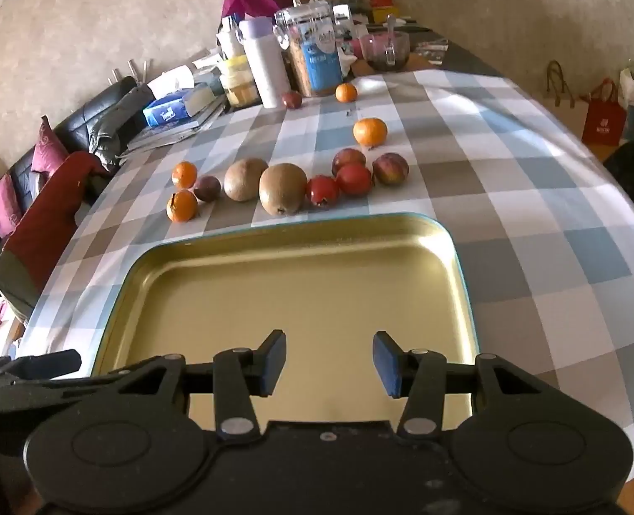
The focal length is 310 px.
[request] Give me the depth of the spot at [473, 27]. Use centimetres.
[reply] It's 114.2 centimetres away.
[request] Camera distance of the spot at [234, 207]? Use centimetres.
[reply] The spot at [234, 207] sits about 36.2 centimetres away.
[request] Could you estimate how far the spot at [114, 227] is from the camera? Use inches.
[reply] I'd estimate 16.9 inches.
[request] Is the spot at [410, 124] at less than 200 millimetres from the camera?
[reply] nope
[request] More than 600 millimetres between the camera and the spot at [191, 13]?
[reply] yep
